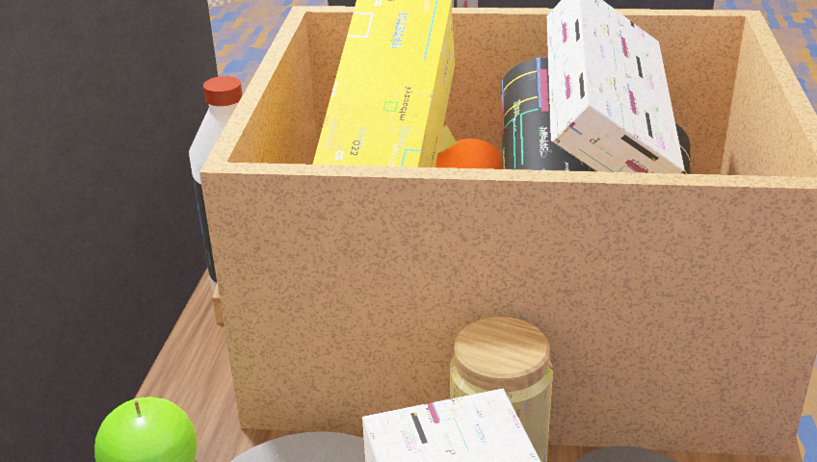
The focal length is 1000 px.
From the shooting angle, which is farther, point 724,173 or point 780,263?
point 724,173

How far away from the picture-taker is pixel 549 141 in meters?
0.741

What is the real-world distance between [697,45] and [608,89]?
194 mm

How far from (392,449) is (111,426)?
302 millimetres

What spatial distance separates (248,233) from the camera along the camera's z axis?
65.3 cm

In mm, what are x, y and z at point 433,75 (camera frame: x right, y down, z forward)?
(17, -111, 711)

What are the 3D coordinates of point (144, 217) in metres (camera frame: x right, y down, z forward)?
(-0.334, -0.018, 1.262)

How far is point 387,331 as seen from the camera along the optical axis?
0.686 meters

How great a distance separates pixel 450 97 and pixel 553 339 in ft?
0.993

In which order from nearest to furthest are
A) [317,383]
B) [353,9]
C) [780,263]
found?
[780,263], [317,383], [353,9]

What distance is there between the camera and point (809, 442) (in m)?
2.024

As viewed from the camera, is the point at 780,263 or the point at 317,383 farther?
the point at 317,383

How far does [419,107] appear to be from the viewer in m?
0.696

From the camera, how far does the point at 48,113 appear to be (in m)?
1.010

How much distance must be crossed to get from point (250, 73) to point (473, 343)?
10.348 ft

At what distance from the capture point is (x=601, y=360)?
680 millimetres

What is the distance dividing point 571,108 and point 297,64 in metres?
0.266

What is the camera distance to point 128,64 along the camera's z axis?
1191 millimetres

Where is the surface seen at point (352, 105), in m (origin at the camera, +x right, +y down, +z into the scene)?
(-0.040, -0.088, 0.702)

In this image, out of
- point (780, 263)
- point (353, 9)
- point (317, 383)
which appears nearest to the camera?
point (780, 263)

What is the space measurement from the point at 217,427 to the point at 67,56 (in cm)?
48.9

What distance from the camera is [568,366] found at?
68.6 centimetres
